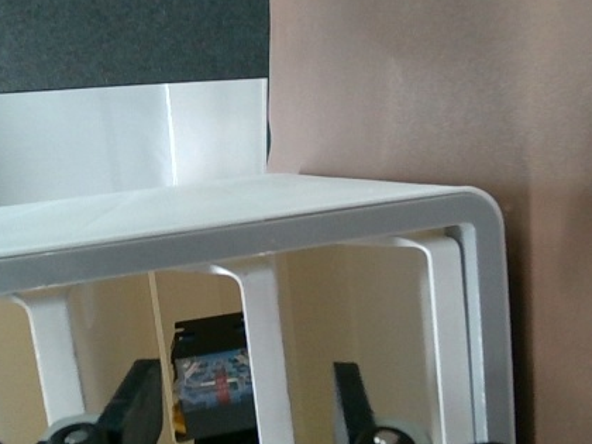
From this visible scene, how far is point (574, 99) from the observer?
16.4 cm

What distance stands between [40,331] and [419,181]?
183 millimetres

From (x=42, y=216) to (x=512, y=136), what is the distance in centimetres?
24.3

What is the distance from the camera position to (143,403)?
0.470ft

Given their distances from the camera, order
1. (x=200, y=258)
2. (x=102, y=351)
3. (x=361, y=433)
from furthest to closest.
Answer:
(x=102, y=351)
(x=200, y=258)
(x=361, y=433)

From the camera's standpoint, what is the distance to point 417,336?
0.21m

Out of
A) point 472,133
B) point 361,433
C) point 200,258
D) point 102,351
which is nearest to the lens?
point 361,433

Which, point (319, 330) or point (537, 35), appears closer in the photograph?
point (537, 35)

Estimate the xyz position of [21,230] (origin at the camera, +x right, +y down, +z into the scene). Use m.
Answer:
(-0.115, 0.004, 0.225)

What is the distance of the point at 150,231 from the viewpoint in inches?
6.71

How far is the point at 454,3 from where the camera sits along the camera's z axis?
22.3cm

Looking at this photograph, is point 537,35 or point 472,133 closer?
point 537,35

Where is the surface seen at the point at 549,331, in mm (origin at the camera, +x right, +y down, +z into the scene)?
(86, 37, 189)

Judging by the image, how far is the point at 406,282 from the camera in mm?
213

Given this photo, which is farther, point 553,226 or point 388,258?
point 388,258

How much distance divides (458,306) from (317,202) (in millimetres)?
63

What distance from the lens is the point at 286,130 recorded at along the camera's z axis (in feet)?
1.82

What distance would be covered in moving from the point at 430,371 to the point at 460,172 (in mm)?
83

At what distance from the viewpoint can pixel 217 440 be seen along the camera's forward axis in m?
0.23

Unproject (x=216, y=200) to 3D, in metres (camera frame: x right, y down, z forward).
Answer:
(-0.039, -0.010, 0.264)

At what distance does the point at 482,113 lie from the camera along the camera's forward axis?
212mm

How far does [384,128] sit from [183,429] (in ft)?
0.62

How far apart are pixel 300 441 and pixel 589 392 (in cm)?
9.5
